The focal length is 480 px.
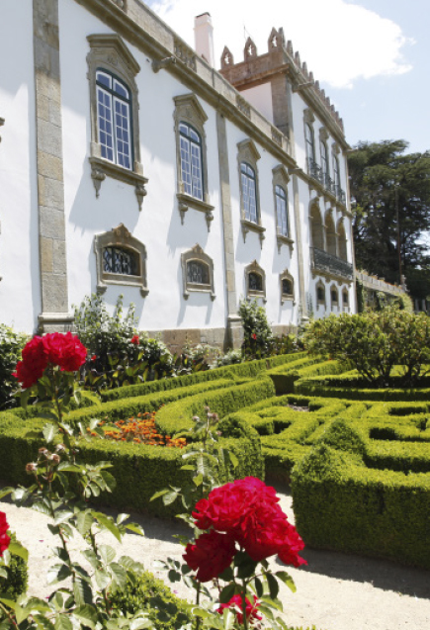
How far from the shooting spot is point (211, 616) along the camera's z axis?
1548 millimetres

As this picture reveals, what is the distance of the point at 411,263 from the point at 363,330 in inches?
1675

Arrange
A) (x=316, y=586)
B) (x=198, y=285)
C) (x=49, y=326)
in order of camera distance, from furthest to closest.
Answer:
1. (x=198, y=285)
2. (x=49, y=326)
3. (x=316, y=586)

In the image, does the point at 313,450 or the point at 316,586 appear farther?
the point at 313,450

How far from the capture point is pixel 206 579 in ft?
4.21

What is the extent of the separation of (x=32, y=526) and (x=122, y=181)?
7476 millimetres

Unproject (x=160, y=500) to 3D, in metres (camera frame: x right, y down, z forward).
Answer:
(-0.47, 1.60, 4.12)

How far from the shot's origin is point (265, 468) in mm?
5016

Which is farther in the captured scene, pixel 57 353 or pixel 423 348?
pixel 423 348

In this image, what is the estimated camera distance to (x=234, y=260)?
14.3 m

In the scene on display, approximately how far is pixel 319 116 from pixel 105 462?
2544cm

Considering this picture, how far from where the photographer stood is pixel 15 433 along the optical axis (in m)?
4.98

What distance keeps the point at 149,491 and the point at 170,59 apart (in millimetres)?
10269

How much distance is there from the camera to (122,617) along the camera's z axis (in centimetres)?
165

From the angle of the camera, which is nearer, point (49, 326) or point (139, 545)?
point (139, 545)

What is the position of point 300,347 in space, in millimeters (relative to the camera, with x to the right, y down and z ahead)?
(2983, 1144, 16766)

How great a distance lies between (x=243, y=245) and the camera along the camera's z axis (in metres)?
15.0

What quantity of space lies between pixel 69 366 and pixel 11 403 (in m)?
4.96

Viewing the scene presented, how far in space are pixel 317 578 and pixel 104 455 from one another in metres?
2.19

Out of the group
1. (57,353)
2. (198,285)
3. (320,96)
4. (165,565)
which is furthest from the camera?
(320,96)

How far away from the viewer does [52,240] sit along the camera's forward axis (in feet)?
26.7

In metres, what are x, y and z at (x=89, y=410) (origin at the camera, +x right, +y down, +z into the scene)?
(-1.58, 1.21, 6.02)

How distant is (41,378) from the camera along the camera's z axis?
7.68ft
